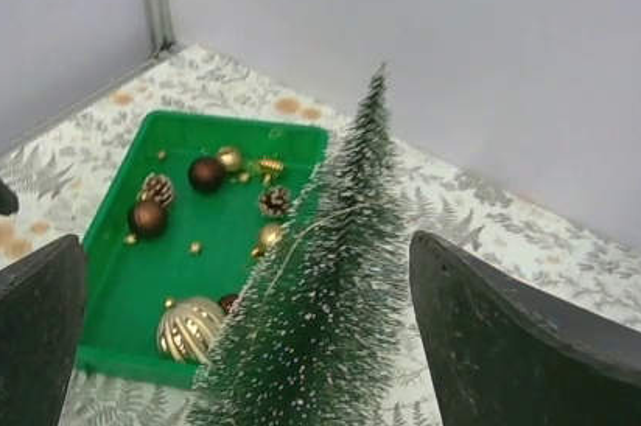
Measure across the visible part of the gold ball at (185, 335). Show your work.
Physical size ≈ 6.3 cm
Opposite edges: (177, 359), (199, 296)
Size in pixels = √((199 - 177)² + (359 - 296)²) = 67 px
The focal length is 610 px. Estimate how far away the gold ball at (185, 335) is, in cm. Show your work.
Distance from the camera = focal length · physical size / size in pixels = 610 · 6.3 / 67 = 57.4 cm
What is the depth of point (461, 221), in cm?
75.7
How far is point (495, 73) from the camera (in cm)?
71.3
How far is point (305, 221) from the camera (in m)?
0.317
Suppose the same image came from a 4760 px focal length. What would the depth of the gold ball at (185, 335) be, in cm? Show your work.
Distance from the camera = focal length · physical size / size in pixels = 4760 · 6.3 / 67 = 447.6 cm
